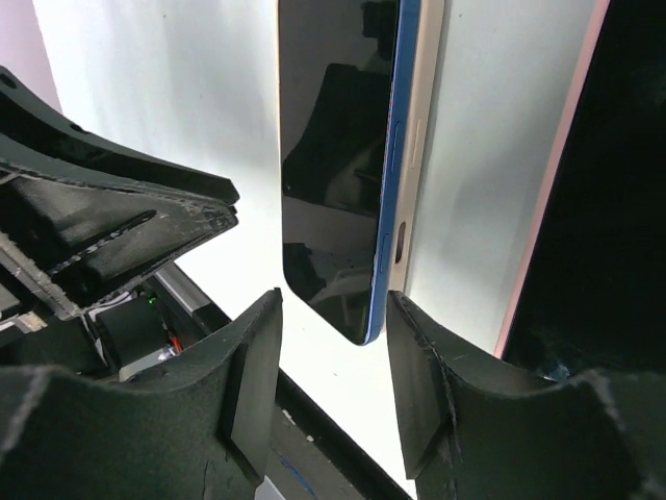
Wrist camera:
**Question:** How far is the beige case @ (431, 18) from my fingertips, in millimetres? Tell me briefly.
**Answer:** Close to 98 millimetres.

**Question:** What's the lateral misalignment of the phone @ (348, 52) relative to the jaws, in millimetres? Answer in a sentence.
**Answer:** It's 5 millimetres right.

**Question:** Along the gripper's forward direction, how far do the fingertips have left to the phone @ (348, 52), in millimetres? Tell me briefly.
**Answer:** Still 63 millimetres.

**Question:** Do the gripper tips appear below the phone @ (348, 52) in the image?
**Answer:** Yes.

